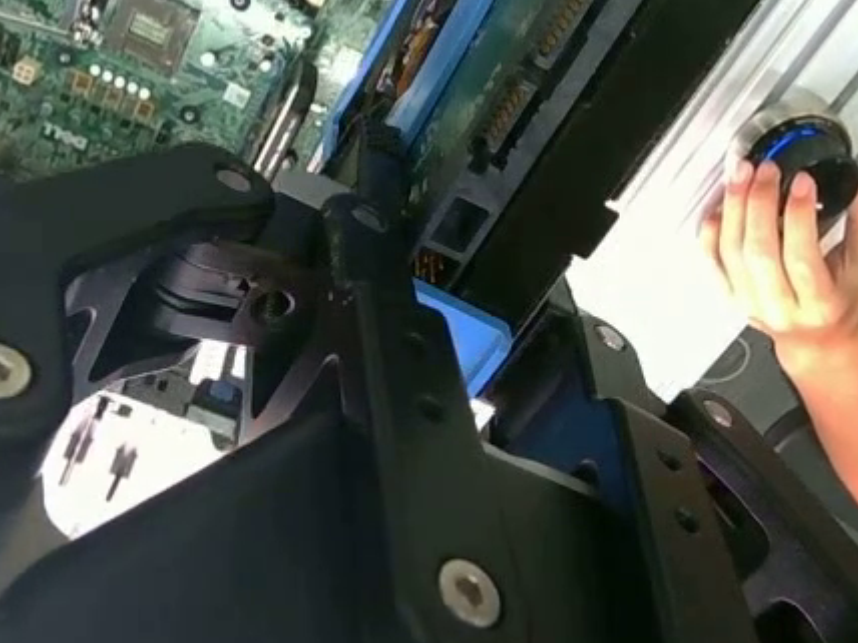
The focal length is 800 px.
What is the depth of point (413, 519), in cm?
6.7
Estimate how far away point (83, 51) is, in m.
0.44
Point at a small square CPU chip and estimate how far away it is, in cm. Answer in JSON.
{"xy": [151, 27], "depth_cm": 43.5}
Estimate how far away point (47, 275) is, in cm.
7.8
